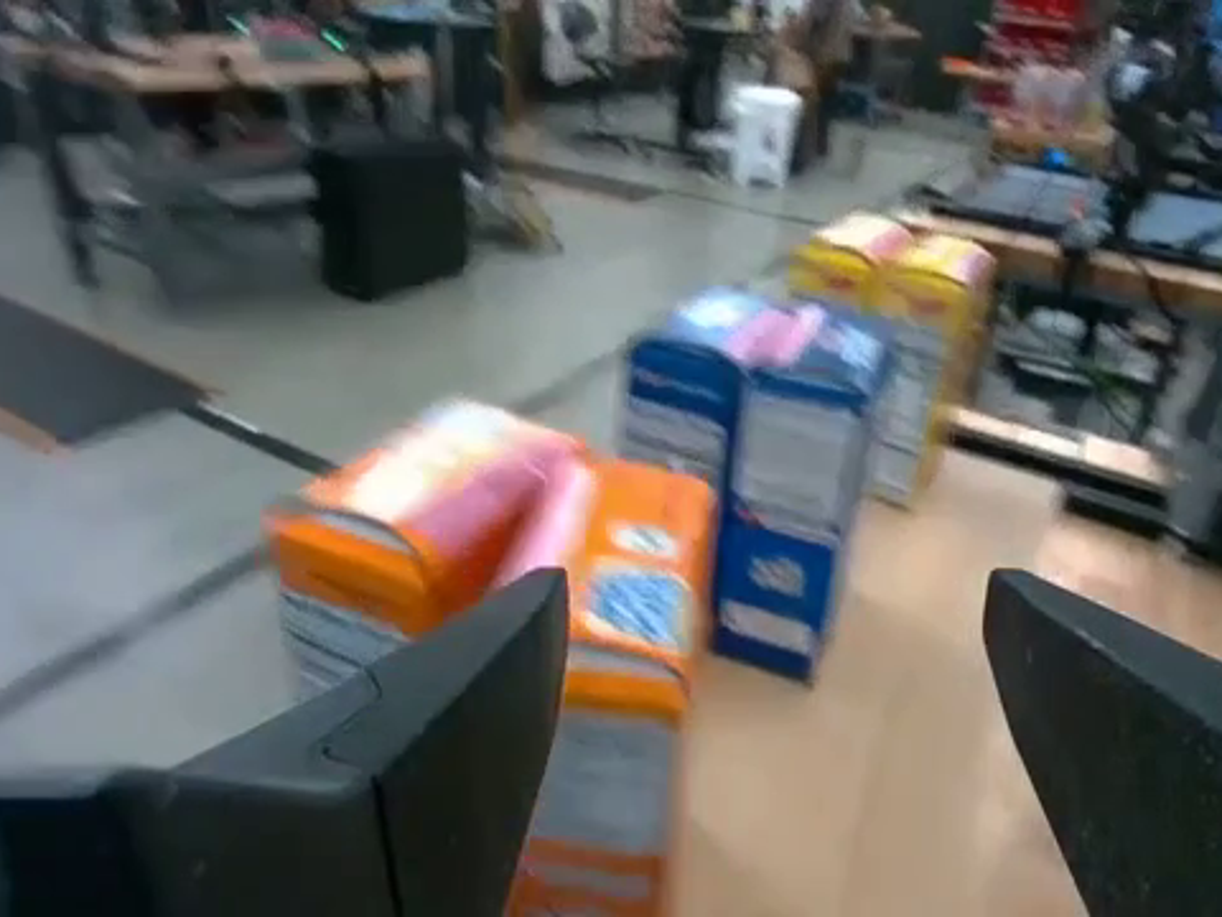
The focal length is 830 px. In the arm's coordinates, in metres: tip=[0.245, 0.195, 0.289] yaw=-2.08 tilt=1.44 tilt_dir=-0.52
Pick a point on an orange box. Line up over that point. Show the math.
Orange box: at (393, 533)
Spot straight below the gripper: below the picture
Gap right in the picture ≈ -0.075 m
Gap up in the picture ≈ 0.056 m
Picture right, in the arm's axes = (cos(yaw), sin(yaw)) = (cos(-2.08), sin(-2.08)) = (-0.487, -0.873)
Picture up, in the arm's axes = (-sin(yaw), cos(yaw)) = (0.873, -0.487)
Move = gap right × picture right + gap up × picture up = -0.075 × (-0.487, -0.873) + 0.056 × (0.873, -0.487) = (0.085, 0.038) m
Target = tip + move = (0.245, 0.195) + (0.085, 0.038) = (0.330, 0.233) m
Length of the move = √(0.085² + 0.038²) = 0.093 m
Lined up to begin with (within 0.02 m)? 0.093 ≥ 0.02, so no
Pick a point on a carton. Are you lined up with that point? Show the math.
Carton: at (836, 268)
Spot straight below the gripper: below the picture
Gap right in the picture ≈ 0.051 m
Gap up in the picture ≈ 0.313 m
Picture right, in the arm's axes = (cos(yaw), sin(yaw)) = (cos(-2.08), sin(-2.08)) = (-0.487, -0.873)
Picture up, in the arm's axes = (-sin(yaw), cos(yaw)) = (0.873, -0.487)
Move = gap right × picture right + gap up × picture up = 0.051 × (-0.487, -0.873) + 0.313 × (0.873, -0.487) = (0.248, -0.197) m
Target = tip + move = (0.245, 0.195) + (0.248, -0.197) = (0.493, -0.002) m
Length of the move = √(0.248² + (-0.197)²) = 0.317 m
Lined up (within 0.02 m)? 0.317 ≥ 0.02, so no
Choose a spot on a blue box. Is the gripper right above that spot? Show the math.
Blue box: at (805, 434)
Spot straight below the gripper: below the picture
Gap right in the picture ≈ 0.022 m
Gap up in the picture ≈ 0.153 m
Picture right, in the arm's axes = (cos(yaw), sin(yaw)) = (cos(-2.08), sin(-2.08)) = (-0.487, -0.873)
Picture up, in the arm's axes = (-sin(yaw), cos(yaw)) = (0.873, -0.487)
Move = gap right × picture right + gap up × picture up = 0.022 × (-0.487, -0.873) + 0.153 × (0.873, -0.487) = (0.123, -0.094) m
Target = tip + move = (0.245, 0.195) + (0.123, -0.094) = (0.368, 0.101) m
Length of the move = √(0.123² + (-0.094)²) = 0.155 m
Lined up (within 0.02 m)? 0.155 ≥ 0.02, so no
